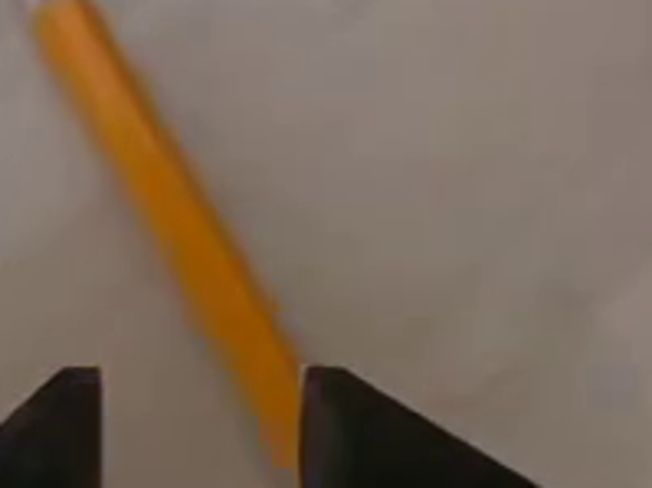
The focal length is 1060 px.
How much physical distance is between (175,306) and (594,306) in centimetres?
5.3

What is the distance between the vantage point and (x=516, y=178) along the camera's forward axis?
0.14 m

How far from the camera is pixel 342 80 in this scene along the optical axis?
0.455ft

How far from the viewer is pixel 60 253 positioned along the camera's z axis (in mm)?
130

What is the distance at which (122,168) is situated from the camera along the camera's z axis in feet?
0.42

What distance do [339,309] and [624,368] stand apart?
3.7cm

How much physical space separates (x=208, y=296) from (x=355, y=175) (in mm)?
25

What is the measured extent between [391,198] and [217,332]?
0.03 m

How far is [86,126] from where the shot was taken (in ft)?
0.43

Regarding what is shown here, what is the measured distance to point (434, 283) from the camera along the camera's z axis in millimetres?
141

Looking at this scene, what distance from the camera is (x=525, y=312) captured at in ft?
0.47

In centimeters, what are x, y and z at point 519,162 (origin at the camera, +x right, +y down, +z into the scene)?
(2.3, -1.0, 14.4)

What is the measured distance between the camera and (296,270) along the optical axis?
0.14 meters

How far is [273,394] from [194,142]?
1.29 inches

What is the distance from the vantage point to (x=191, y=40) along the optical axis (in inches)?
5.29

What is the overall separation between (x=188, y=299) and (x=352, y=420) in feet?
0.15

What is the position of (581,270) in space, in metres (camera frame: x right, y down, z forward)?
(0.031, 0.003, 0.145)

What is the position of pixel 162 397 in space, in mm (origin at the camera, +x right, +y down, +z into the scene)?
(-21, 19, 133)
